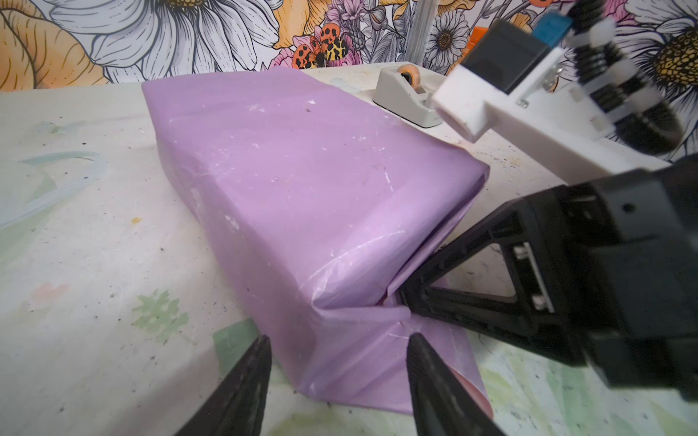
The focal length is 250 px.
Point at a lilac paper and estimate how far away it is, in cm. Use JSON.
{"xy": [323, 194], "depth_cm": 10.8}
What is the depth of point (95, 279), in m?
0.150
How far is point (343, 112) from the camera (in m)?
0.175
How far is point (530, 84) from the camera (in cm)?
11.4
